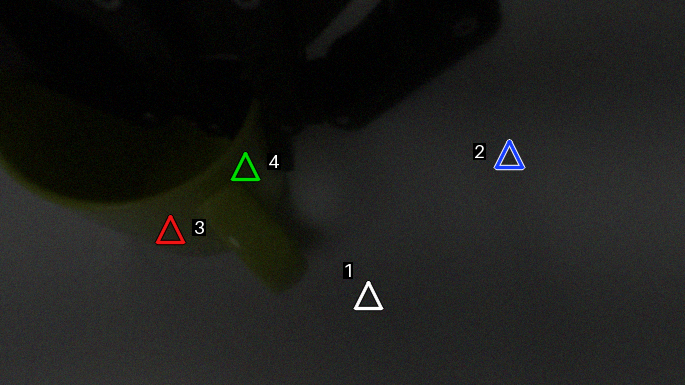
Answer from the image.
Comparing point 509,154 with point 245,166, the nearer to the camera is point 245,166.
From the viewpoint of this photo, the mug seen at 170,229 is 0.150 m away.
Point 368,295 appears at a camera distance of 0.207 m.
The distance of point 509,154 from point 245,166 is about 0.175 m.
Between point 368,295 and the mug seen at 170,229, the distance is 0.106 m.
